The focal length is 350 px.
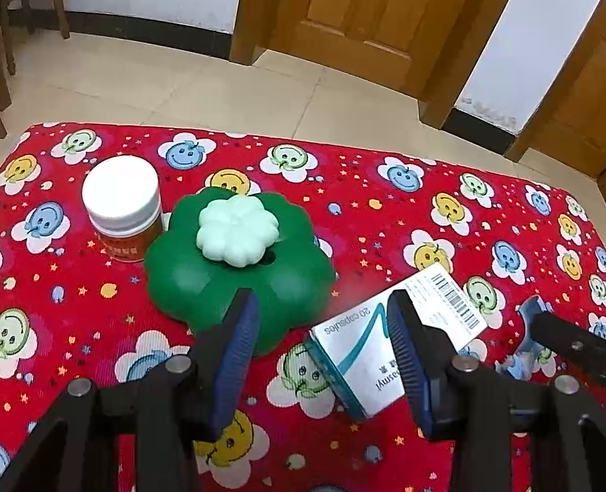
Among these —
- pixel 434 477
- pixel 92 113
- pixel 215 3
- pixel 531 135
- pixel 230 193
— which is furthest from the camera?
pixel 531 135

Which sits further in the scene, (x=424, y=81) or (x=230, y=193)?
(x=424, y=81)

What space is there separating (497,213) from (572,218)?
12.7 centimetres

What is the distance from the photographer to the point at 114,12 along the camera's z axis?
1218 millimetres

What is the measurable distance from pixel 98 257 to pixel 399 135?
1.309 meters

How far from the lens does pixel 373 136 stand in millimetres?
1258

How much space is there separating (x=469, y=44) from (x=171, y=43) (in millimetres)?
1288

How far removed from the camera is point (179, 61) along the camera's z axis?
1.297 meters

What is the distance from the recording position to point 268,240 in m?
0.159

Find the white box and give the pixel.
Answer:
[383, 345]

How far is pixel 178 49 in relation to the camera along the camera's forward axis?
53.18 inches

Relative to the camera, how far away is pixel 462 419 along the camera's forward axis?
0.065m

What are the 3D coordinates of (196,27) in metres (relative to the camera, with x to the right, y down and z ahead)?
(-0.484, -0.931, 1.255)

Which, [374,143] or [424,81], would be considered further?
[424,81]

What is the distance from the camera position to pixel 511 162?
4.640 ft

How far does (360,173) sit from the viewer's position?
0.248 metres

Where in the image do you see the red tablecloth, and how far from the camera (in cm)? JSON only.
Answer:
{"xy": [389, 224], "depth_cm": 22.6}

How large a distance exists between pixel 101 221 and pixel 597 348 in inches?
9.53

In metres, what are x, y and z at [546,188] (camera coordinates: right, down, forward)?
(0.265, -0.057, 0.311)
